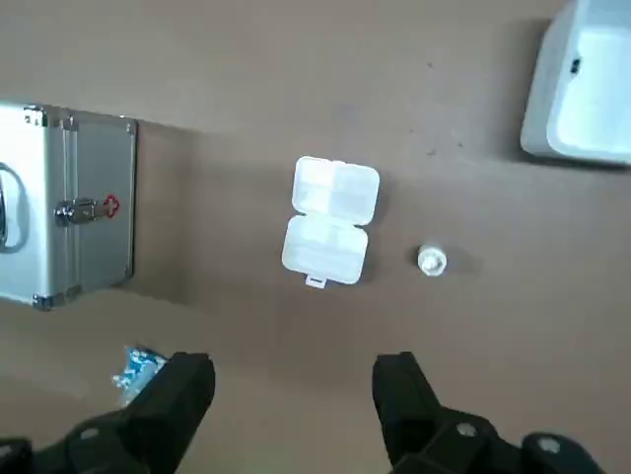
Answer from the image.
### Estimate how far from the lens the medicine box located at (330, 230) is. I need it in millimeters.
Roughly 508 millimeters.

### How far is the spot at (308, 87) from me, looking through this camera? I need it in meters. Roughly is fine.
Roughly 0.49 meters.

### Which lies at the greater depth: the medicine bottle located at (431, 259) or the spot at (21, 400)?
The spot at (21, 400).

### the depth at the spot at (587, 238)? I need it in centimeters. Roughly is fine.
Roughly 45 centimeters.

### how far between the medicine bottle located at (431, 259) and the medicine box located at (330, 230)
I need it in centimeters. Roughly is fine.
Roughly 13 centimeters.

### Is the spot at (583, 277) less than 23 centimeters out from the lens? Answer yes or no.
No.

